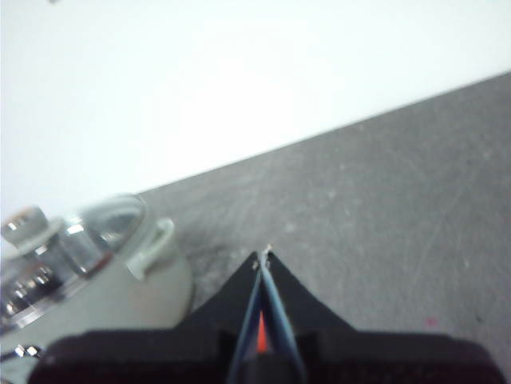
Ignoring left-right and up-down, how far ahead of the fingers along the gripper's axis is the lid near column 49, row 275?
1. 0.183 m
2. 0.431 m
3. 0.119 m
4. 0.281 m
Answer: 4.
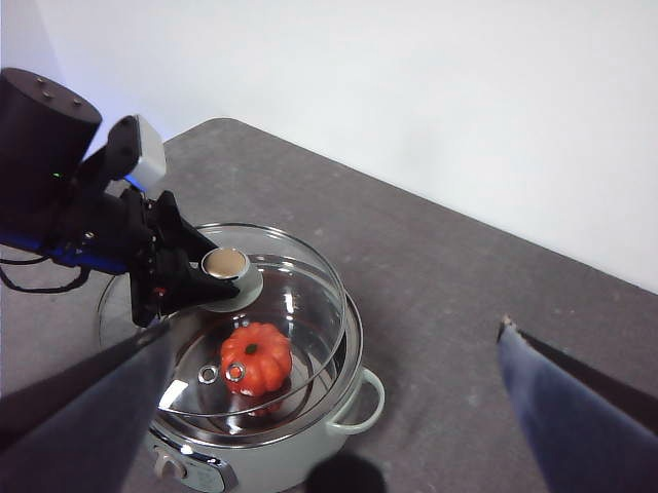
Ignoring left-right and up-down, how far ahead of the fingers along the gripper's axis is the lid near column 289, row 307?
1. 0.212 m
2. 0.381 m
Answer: 2.
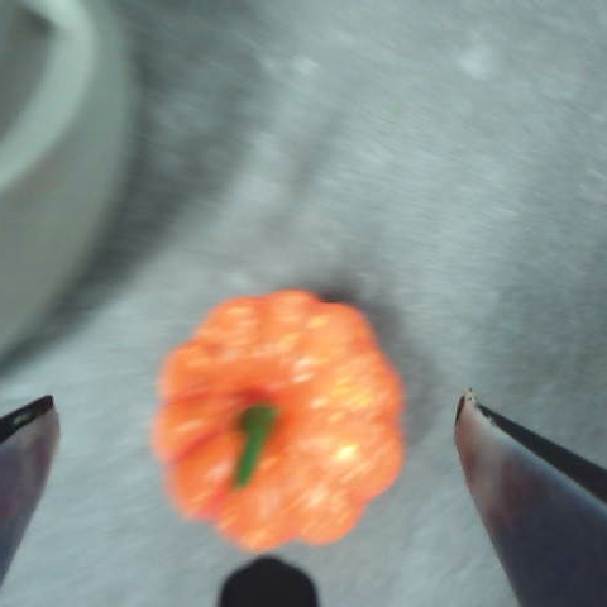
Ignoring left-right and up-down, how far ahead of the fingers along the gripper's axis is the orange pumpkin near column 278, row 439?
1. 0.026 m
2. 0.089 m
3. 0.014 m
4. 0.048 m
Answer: 1.
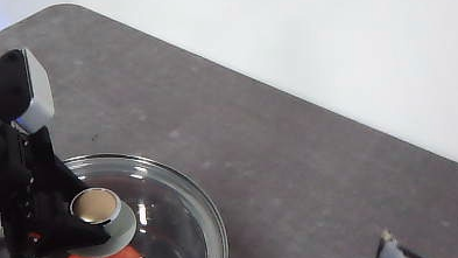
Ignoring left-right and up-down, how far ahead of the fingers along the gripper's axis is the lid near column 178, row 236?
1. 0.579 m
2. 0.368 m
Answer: 2.
